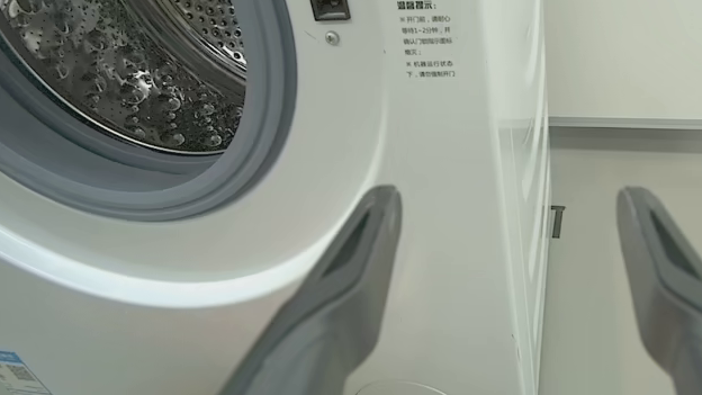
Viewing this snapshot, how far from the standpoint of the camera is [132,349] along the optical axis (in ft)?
1.860

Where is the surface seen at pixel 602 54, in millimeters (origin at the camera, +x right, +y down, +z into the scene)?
(399, -229, 817)

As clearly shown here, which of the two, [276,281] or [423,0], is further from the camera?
[276,281]

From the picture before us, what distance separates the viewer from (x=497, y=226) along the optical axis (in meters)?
0.353

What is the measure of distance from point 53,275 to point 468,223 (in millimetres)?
369

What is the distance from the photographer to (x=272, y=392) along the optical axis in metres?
0.068

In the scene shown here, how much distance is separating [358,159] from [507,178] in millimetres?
100

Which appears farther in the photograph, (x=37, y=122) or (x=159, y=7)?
(x=159, y=7)

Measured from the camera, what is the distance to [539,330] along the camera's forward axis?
58.7cm

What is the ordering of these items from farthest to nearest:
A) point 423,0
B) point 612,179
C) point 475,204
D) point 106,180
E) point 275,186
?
point 612,179, point 106,180, point 275,186, point 475,204, point 423,0

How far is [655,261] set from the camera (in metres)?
0.077

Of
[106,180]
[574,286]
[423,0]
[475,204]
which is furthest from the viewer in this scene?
[574,286]

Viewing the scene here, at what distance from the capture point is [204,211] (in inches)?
18.00

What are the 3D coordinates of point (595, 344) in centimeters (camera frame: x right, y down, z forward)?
(28.4, 17.7, 61.9)

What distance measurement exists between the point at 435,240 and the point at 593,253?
0.456 m

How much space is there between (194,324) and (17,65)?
10.39 inches

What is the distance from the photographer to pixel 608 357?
60.0 cm

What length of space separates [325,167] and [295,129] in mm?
32

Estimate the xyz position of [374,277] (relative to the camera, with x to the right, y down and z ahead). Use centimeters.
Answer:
(0.4, 1.2, 8.8)

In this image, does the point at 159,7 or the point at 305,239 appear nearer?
the point at 305,239

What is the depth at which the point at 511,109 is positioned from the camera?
0.340 metres

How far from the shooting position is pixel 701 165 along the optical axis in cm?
83.7

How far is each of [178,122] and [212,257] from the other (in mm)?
261
